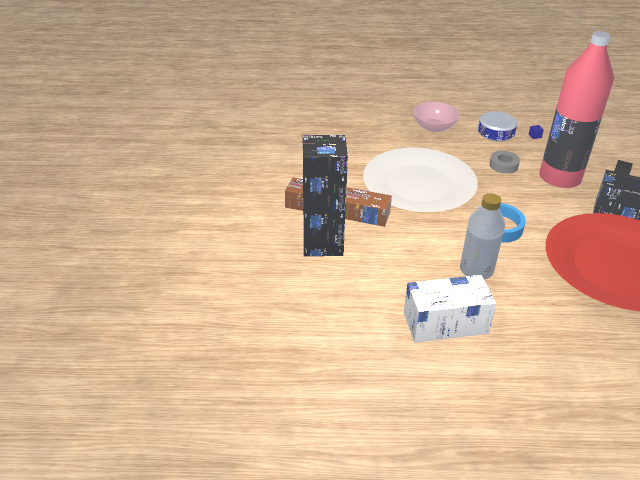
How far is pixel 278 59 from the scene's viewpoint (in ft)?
6.035

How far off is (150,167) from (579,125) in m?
0.877

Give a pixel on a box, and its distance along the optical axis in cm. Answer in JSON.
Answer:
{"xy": [324, 194], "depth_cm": 111.5}

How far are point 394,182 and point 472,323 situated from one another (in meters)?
0.430

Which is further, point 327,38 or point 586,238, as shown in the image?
point 327,38

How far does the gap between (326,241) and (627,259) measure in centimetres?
54.5

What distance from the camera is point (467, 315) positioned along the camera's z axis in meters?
1.025

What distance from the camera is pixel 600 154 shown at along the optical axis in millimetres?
1479

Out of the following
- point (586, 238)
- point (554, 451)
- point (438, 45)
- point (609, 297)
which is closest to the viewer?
point (554, 451)

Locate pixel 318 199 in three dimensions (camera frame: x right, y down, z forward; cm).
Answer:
(-0.3, -6.8, 112.1)

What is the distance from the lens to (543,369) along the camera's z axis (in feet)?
3.308

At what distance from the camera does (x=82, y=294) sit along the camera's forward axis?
112.2cm

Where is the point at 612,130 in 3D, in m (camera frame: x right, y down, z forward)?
(0.686, -0.257, 1.560)

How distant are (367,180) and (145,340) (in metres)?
0.564

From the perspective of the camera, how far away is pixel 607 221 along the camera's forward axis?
1.262 meters

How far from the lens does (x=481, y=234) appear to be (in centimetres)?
109.9

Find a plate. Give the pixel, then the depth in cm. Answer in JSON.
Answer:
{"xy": [421, 179], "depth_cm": 138.9}

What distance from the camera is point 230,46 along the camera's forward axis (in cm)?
190.3

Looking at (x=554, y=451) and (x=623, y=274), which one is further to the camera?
(x=623, y=274)
